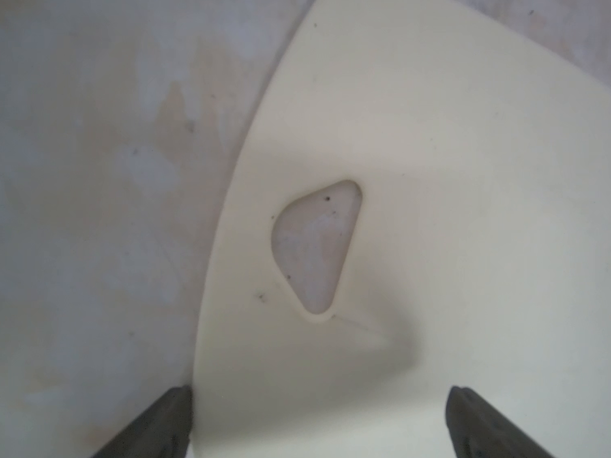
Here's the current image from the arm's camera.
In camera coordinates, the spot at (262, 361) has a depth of 4 in.
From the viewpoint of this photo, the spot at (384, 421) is 4 in away.
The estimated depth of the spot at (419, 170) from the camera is 4 in.
